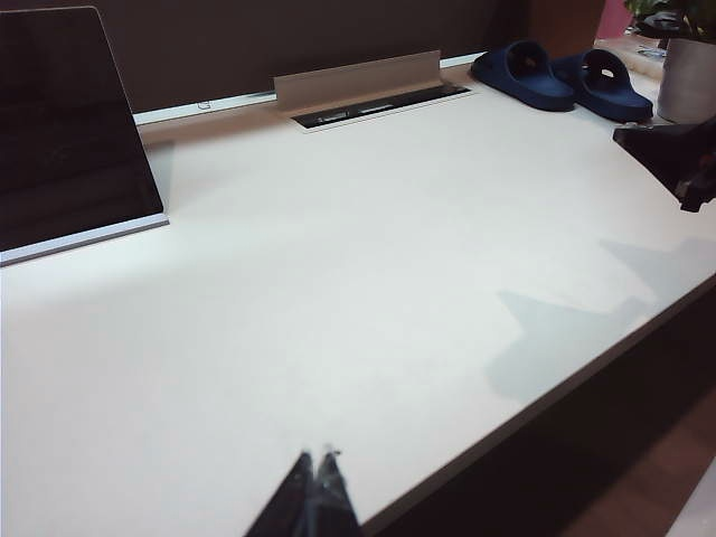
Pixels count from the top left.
Compared with pixel 529,347, pixel 113,69 is farther from the lens by 120 mm.
In camera coordinates, pixel 647,49 has a depth of 1118 mm.
The distance from the camera to pixel 501,206 comes out to 608 mm.
Comparing how far pixel 395,52 and pixel 47,406 are from the camera, the farther is pixel 395,52.
